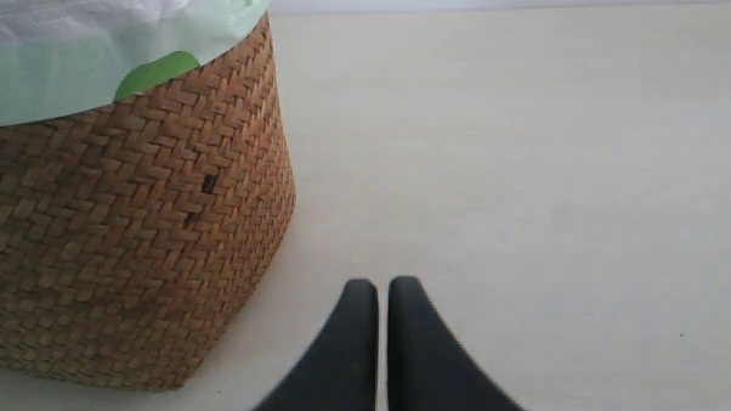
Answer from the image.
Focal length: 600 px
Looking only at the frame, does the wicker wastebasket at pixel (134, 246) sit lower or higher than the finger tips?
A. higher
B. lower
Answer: A.
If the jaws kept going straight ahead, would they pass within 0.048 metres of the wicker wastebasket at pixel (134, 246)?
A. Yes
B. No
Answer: B.
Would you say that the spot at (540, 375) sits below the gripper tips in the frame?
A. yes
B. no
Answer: A.
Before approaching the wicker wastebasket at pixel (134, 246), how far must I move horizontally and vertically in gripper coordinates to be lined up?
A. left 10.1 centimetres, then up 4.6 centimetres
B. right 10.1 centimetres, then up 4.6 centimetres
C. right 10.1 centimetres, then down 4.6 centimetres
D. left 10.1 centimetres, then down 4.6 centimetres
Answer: D.
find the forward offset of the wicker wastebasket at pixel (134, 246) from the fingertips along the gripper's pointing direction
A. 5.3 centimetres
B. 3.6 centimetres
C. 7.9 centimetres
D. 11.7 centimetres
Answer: D.
